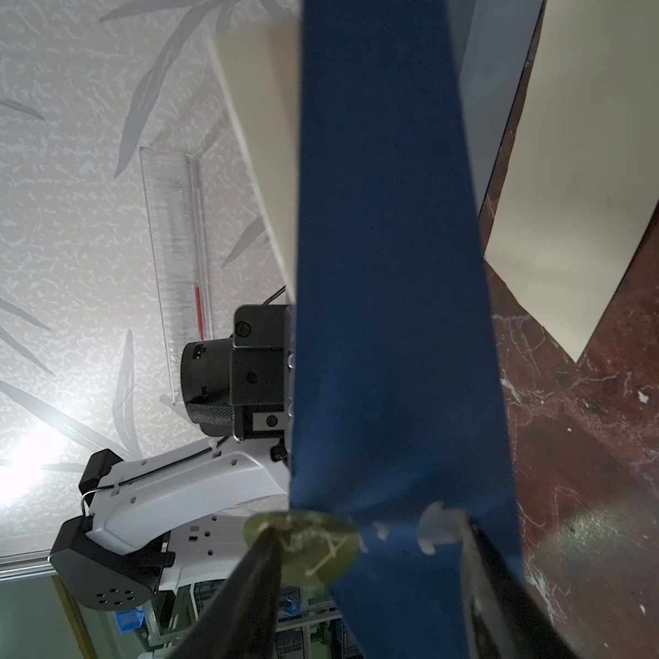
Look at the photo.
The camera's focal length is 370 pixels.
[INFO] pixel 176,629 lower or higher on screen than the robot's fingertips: lower
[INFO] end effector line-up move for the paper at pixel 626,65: 13.9 cm to the right and 11.9 cm up
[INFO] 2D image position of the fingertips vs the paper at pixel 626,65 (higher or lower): lower
